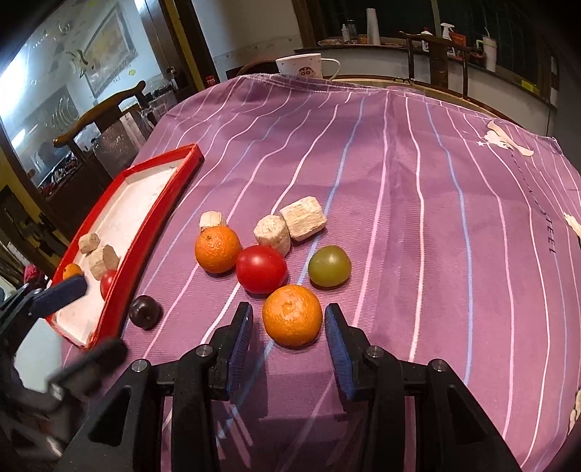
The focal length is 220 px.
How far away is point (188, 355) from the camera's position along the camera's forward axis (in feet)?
0.240

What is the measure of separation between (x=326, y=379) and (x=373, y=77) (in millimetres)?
909

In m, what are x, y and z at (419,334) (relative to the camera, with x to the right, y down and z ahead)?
(0.077, 0.049, 0.107)

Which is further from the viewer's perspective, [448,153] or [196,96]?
[196,96]

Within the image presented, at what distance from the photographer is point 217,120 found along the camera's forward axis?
0.350 metres

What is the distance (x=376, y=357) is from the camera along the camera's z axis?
73 mm

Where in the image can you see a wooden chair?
[102, 113]

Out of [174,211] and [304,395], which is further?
[174,211]

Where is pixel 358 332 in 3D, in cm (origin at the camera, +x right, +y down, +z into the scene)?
(3.2, 3.7, 9.3)

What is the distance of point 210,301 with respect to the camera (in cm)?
15.5

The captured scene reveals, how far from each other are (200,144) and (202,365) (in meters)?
0.351

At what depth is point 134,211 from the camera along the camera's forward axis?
264mm

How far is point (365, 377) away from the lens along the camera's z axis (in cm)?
6.7

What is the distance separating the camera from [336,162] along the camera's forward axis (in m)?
0.217

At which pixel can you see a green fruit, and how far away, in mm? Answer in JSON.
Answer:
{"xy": [329, 266], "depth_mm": 131}

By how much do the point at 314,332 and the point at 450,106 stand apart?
504 mm

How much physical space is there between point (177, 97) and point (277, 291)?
1.554m

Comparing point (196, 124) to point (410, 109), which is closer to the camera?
point (410, 109)

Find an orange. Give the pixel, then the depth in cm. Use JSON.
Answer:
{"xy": [292, 315], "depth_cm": 11.0}

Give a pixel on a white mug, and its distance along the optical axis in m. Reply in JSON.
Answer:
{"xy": [303, 66], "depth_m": 0.345}

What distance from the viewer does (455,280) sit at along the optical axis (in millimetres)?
120

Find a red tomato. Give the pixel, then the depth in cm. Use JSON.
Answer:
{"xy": [260, 269], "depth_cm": 13.3}
